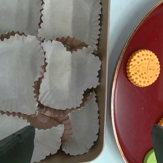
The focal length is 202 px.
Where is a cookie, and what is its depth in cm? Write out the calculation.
Pixel: (143, 68)
Edge pixels: (143, 49), (143, 87)
Size in the image = 87 - 49 = 38 px
Real size ≈ 4.9 cm
Distance = focal length · real size / size in the image = 202 · 4.9 / 38 = 26.0 cm
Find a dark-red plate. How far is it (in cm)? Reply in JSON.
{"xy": [147, 112], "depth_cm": 28.7}
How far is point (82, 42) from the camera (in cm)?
21.4
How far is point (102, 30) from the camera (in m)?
0.210
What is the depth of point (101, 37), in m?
0.212
